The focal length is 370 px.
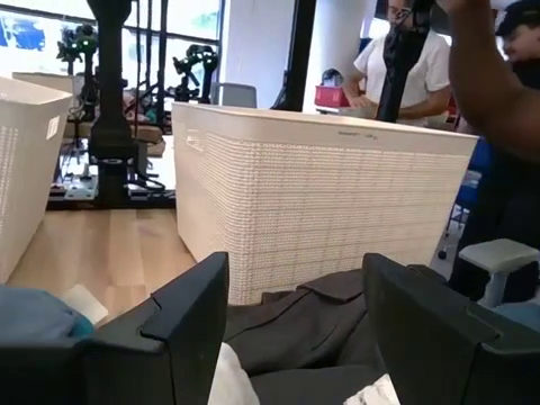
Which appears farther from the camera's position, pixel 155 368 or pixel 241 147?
pixel 241 147

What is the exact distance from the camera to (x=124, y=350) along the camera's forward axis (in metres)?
0.044

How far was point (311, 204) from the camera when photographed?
41.3 cm

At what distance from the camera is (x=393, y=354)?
0.287 feet

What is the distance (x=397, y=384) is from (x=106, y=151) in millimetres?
681

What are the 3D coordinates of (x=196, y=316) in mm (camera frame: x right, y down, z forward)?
(-15, 23, 71)

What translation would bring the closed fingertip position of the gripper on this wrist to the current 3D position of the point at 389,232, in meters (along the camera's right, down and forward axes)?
(0.144, 0.018, 0.356)

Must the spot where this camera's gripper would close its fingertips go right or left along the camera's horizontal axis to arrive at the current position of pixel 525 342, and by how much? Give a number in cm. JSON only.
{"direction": "right", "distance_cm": 3.2}

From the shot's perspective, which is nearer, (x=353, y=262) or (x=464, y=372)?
(x=464, y=372)

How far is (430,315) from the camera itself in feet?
0.229

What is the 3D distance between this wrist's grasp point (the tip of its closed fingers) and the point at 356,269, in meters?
0.386

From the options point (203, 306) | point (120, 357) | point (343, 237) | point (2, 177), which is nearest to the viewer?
point (120, 357)

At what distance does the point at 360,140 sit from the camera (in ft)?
1.296

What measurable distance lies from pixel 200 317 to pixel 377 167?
1.220ft

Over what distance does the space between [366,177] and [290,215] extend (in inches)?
3.78

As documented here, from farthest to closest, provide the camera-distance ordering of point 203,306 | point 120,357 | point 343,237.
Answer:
point 343,237 > point 203,306 > point 120,357

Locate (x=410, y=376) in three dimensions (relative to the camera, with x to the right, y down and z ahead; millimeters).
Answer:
(30, 38, 79)

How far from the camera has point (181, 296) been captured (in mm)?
76

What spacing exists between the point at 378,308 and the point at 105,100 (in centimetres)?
65.5

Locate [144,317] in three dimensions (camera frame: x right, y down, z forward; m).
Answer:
(-0.023, 0.021, 0.067)

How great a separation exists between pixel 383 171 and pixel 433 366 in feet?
1.215

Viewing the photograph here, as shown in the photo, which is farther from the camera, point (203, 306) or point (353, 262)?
point (353, 262)

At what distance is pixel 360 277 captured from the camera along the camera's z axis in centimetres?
46.3

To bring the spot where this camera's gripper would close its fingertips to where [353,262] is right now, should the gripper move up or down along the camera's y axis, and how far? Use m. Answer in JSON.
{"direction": "down", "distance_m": 0.057}

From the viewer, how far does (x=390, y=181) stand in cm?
43.1

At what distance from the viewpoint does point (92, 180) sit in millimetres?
713

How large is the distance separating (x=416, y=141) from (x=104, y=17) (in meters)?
0.523
